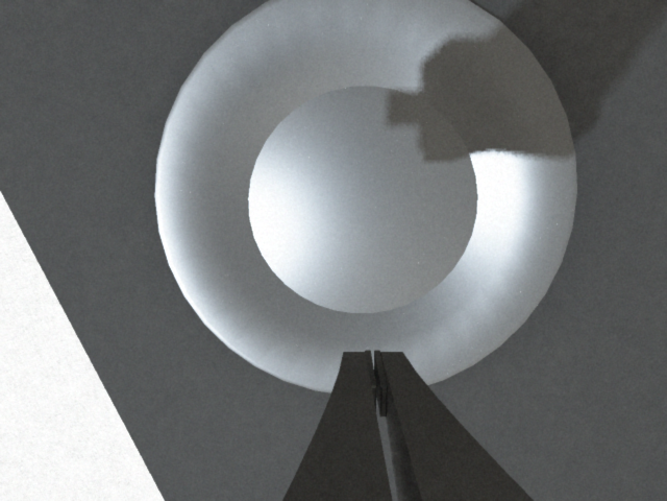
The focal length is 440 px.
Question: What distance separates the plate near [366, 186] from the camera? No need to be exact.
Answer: In camera coordinates, the plate near [366, 186] has a depth of 0.30 m.

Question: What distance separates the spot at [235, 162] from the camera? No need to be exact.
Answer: In camera coordinates, the spot at [235, 162] has a depth of 0.29 m.

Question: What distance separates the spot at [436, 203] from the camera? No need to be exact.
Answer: In camera coordinates, the spot at [436, 203] has a depth of 0.30 m.

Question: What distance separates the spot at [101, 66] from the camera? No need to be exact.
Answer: In camera coordinates, the spot at [101, 66] has a depth of 0.28 m.

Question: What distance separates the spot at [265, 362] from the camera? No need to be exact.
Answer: In camera coordinates, the spot at [265, 362] has a depth of 0.31 m.

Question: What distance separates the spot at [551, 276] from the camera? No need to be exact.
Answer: In camera coordinates, the spot at [551, 276] has a depth of 0.29 m.

